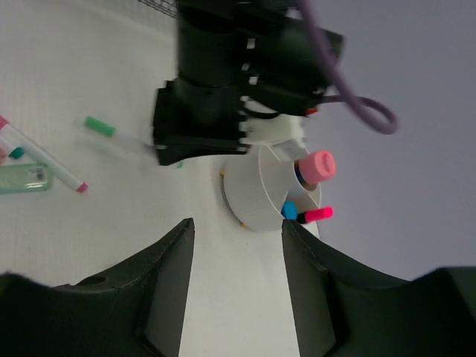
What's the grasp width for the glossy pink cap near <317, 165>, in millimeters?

The glossy pink cap near <317, 165> has a width of 46 millimeters.

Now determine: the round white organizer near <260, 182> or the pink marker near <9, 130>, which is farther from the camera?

Given the round white organizer near <260, 182> and the pink marker near <9, 130>, the farther one from the lens is the round white organizer.

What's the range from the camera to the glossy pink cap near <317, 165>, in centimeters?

From the viewpoint of this photo, the glossy pink cap near <317, 165> is 38.5 centimeters away.

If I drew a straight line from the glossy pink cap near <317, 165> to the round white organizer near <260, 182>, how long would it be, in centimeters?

Measured in 3D, the distance from the glossy pink cap near <317, 165> to the round white organizer near <260, 182> is 7.9 centimeters.

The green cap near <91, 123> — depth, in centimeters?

The green cap near <91, 123> appears at a camera distance of 33.5 centimeters.

